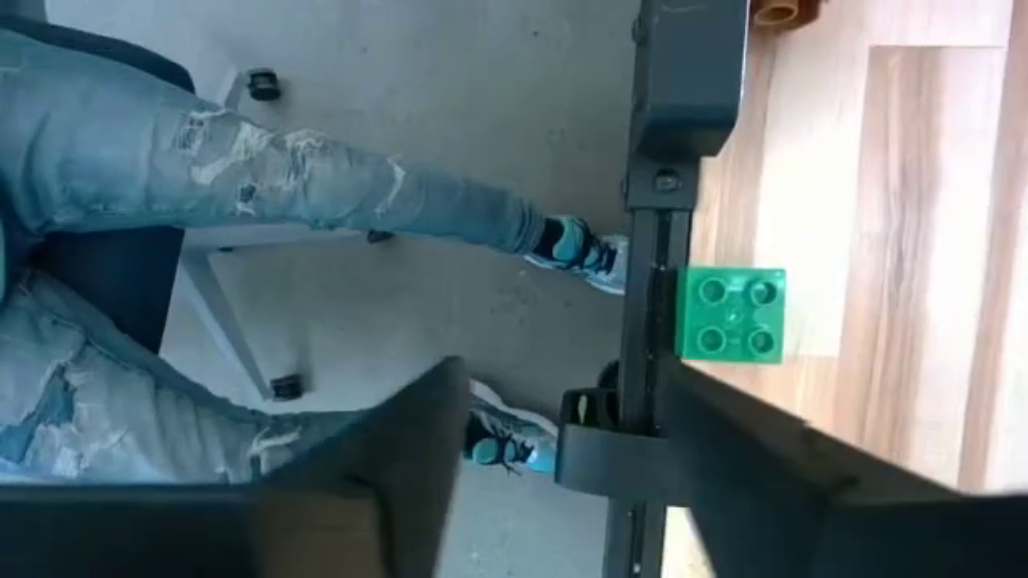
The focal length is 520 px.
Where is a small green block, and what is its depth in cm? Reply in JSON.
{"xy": [730, 296], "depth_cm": 17.0}
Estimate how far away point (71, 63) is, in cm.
46.9
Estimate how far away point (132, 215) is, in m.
0.510
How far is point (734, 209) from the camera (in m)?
0.188
